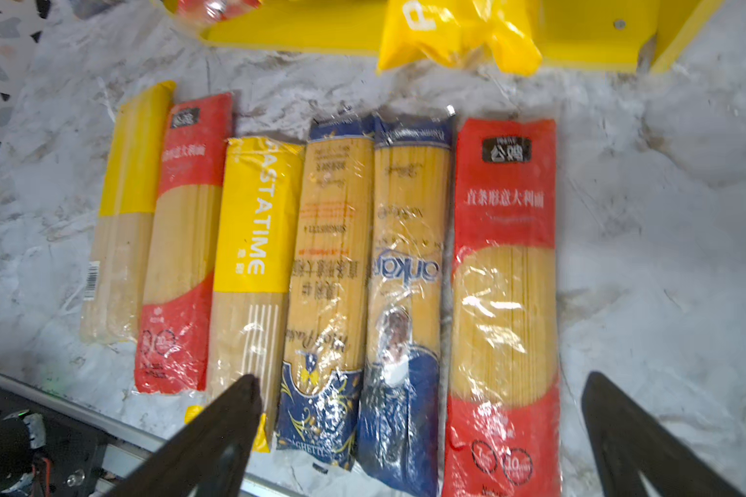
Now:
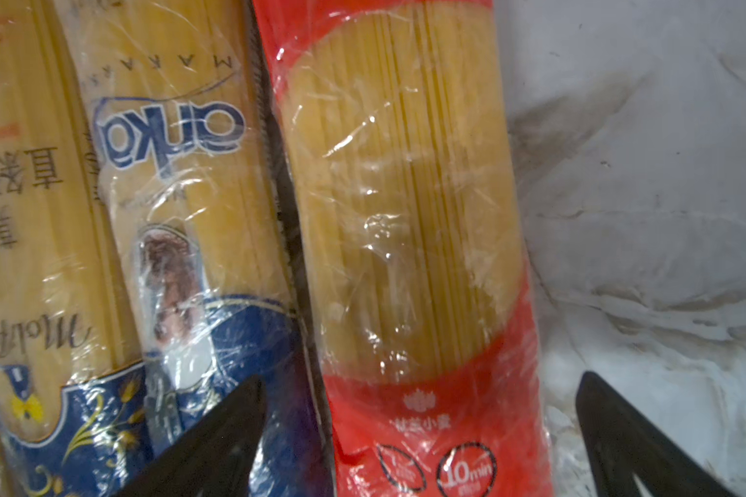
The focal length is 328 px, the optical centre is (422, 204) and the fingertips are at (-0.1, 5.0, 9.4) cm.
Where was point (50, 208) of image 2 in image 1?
[349, 286]
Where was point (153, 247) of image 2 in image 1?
[392, 315]
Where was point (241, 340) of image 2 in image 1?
[420, 368]
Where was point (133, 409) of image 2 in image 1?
[355, 390]
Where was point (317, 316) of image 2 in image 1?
[453, 365]
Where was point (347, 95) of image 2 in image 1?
[489, 273]
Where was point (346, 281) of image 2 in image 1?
[472, 351]
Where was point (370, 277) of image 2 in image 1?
[485, 353]
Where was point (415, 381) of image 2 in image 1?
[498, 409]
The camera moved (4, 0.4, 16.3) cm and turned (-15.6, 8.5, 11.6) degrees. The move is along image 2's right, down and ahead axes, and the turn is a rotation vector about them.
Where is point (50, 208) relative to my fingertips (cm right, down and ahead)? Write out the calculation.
Same point in image 1: (349, 286)
Lens distortion: small
Without the rotation = (349, 286) rotated by (15.6, -8.5, -11.6) degrees = (309, 215)
Shift in x = 309 − 50 = 259 px
Pixels from centre = 309 − 422 = -113 px
Depth = (focal length × move right − pixels from centre × move ahead) ÷ shift = (328 × 4 − (-113) × 16.3) ÷ 259 = (1312 − (-1841.9)) ÷ 259 = 3153.9 ÷ 259 = 12.2 cm
Right of the camera = (x − centre x) × depth ÷ focal length = (50 − 422) × 12.2 ÷ 328 = -13.8 cm
Down from the camera = (y − centre y) × depth ÷ focal length = (208 − 204) × 12.2 ÷ 328 = 0.1 cm
From the fingertips = (right, down, depth) − fingertips = (-13.8, 0.1, 12.2) − (-0.1, 5.0, 9.4) = (-13.7, -4.9, 2.8) cm
If I closed now, would that point be between the fingertips? no
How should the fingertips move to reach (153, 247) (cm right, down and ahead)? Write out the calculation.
Same point in image 1: (392, 315)
Lens distortion: small
Without the rotation = (392, 315) rotated by (15.6, -8.5, -11.6) degrees = (359, 232)
Shift in x = 359 − 153 = 206 px
Pixels from centre = 359 − 422 = -63 px
Depth = (focal length × move right − pixels from centre × move ahead) ÷ shift = (328 × 4 − (-63) × 16.3) ÷ 206 = (1312 − (-1026.9)) ÷ 206 = 2338.9 ÷ 206 = 11.4 cm
Right of the camera = (x − centre x) × depth ÷ focal length = (153 − 422) × 11.4 ÷ 328 = -9.3 cm
Down from the camera = (y − centre y) × depth ÷ focal length = (247 − 204) × 11.4 ÷ 328 = 1.5 cm
From the fingertips = (right, down, depth) − fingertips = (-9.3, 1.5, 11.4) − (-0.1, 5.0, 9.4) = (-9.2, -3.5, 2.0) cm
If I closed now, would that point be between the fingertips? no
